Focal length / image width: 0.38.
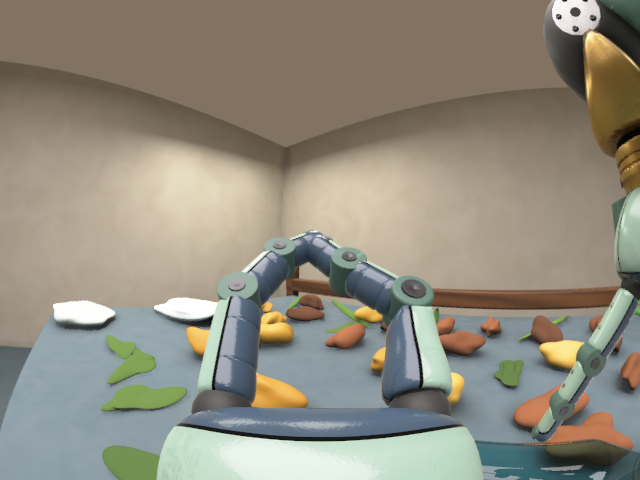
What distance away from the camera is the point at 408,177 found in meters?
2.291

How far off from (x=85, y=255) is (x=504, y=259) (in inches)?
144.15

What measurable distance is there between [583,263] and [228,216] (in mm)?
3663

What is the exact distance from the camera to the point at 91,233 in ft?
4.914

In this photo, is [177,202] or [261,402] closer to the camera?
[261,402]

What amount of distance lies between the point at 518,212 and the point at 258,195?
9.643 feet

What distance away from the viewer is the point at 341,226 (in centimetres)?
275.6

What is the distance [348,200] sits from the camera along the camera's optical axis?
272.4 cm

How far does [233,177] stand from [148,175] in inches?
41.79

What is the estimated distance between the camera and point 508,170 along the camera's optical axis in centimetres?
166.0

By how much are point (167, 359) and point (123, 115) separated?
261.2 cm

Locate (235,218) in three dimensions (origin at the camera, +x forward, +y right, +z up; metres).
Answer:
(2.804, -1.016, 0.259)

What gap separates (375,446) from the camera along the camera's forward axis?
2.3 cm

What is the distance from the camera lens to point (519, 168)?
1.590 meters

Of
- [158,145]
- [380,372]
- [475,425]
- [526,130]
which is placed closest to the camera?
[475,425]

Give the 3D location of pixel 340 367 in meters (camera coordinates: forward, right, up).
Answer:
(0.356, 0.033, -0.206)

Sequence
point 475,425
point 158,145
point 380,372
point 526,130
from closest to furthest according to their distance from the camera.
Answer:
1. point 475,425
2. point 380,372
3. point 526,130
4. point 158,145

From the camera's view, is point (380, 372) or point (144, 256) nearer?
point (380, 372)

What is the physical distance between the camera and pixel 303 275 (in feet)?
10.021

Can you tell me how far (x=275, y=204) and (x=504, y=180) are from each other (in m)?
2.784

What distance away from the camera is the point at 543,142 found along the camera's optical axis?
55.76 inches

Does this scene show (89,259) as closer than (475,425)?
No

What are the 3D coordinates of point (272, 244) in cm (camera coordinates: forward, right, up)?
(8.0, -1.6, -0.1)
